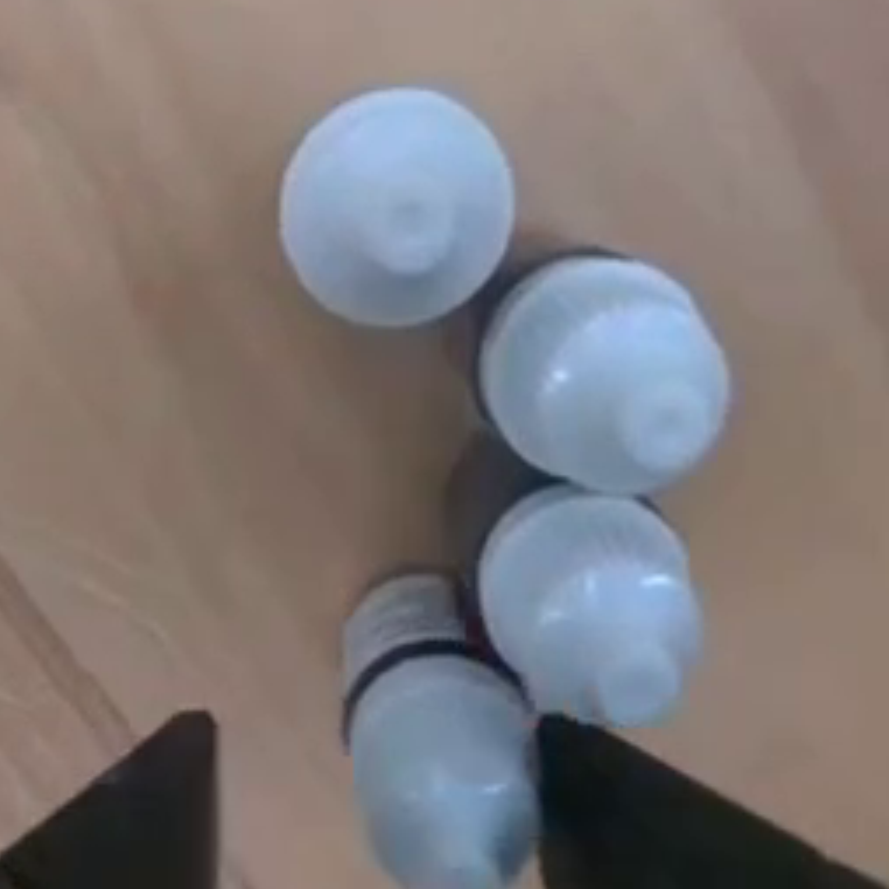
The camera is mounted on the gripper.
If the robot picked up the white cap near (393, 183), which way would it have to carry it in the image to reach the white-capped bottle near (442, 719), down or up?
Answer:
down
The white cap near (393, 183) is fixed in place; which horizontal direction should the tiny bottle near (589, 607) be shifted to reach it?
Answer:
left
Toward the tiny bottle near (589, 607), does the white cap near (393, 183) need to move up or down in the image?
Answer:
down
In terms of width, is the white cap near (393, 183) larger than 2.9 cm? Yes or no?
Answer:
No.
